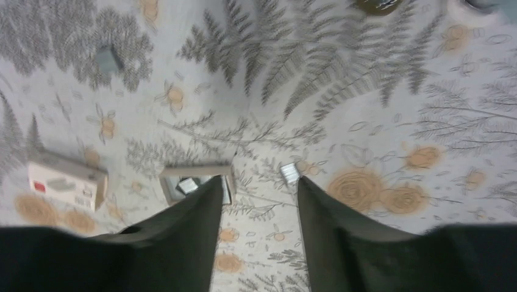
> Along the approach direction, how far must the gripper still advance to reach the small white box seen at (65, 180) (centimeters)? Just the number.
3.1
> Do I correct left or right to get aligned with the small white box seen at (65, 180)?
left
